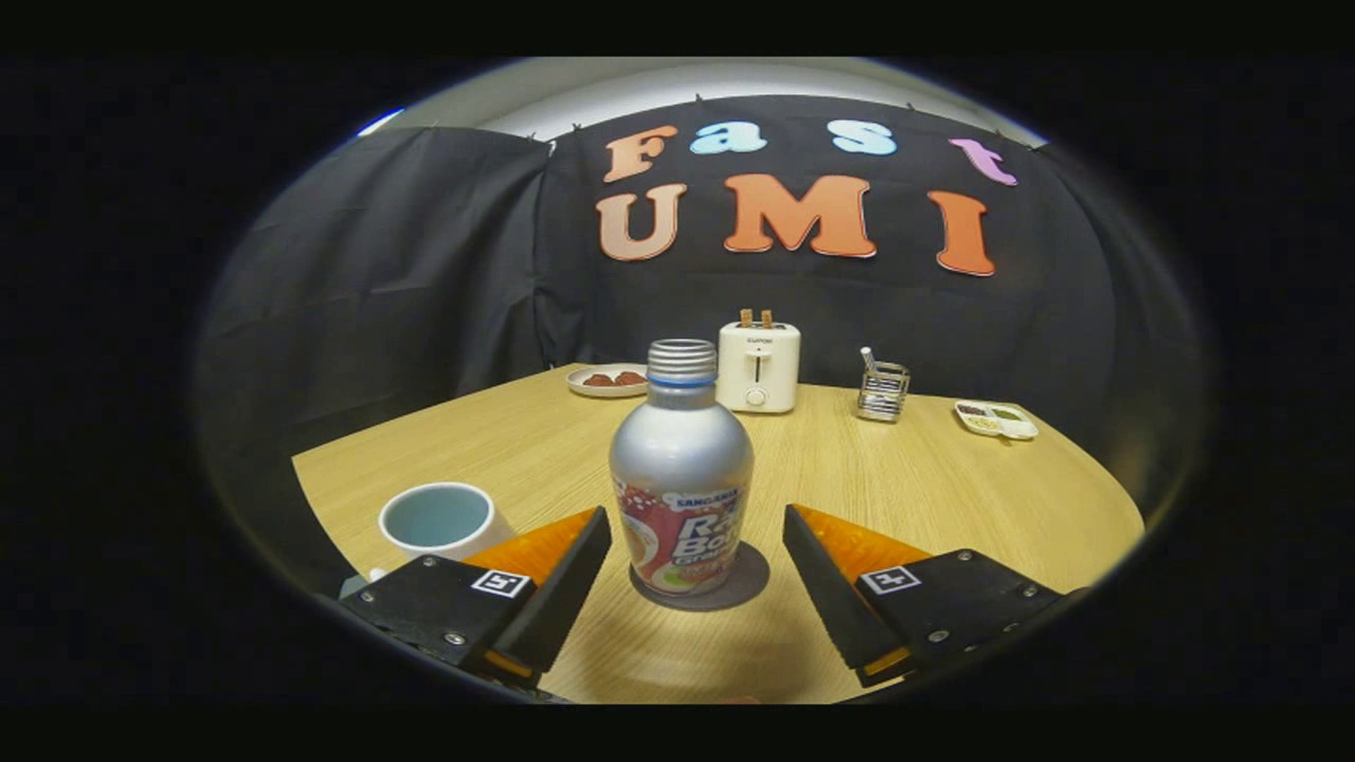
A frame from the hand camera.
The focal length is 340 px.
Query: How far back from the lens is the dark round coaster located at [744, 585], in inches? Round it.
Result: 8in.
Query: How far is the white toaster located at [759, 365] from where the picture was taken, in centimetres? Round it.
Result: Its depth is about 60cm.
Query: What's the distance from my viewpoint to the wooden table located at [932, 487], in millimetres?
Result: Estimated at 312mm.
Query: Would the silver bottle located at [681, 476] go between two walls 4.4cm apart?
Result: nope
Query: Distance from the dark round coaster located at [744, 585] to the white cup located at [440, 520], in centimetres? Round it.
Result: About 22cm apart.
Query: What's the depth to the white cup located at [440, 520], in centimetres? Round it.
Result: The camera is 16cm from the white cup located at [440, 520].
